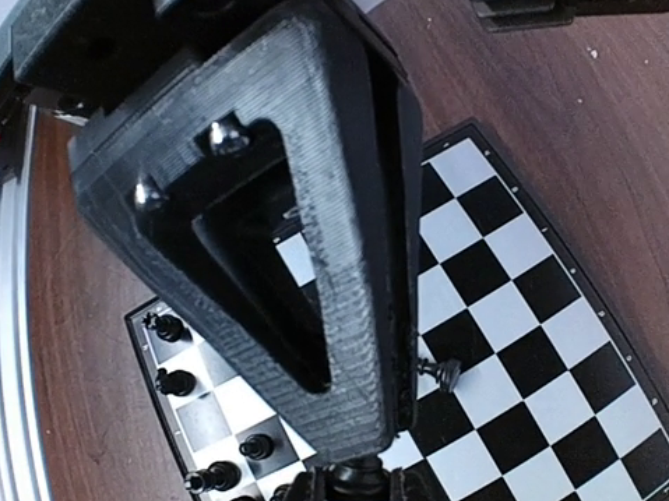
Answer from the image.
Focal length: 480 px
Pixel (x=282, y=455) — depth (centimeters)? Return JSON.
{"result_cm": 26.0}
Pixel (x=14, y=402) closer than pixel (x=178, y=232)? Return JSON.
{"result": false}
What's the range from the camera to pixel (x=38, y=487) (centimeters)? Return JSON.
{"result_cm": 29.9}
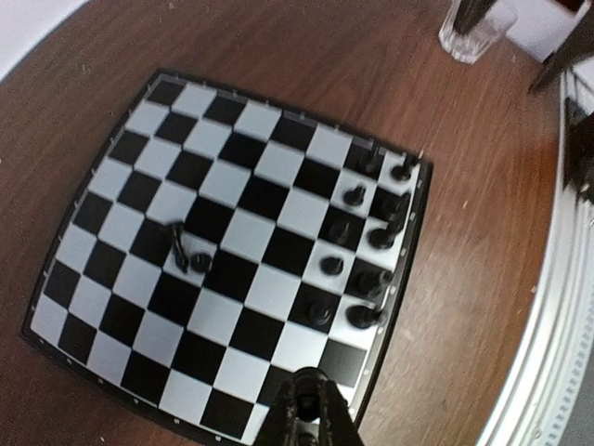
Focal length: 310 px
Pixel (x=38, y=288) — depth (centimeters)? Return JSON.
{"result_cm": 18.8}
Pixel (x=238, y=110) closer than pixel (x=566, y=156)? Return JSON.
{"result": true}
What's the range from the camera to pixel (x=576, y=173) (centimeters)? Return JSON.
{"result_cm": 31.4}
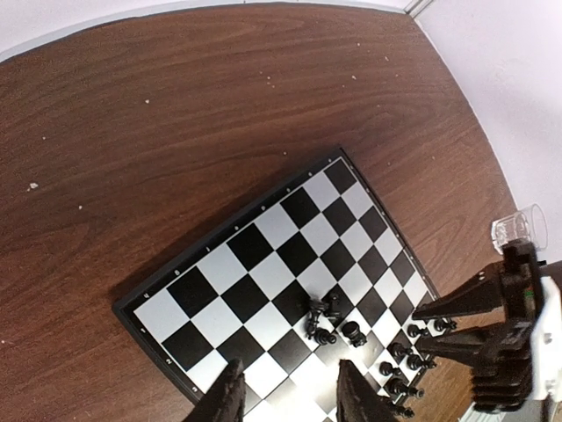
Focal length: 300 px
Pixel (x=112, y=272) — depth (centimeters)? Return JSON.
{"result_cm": 21.6}
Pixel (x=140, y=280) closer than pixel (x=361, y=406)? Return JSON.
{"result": false}
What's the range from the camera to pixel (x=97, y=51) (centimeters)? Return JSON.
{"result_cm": 24.4}
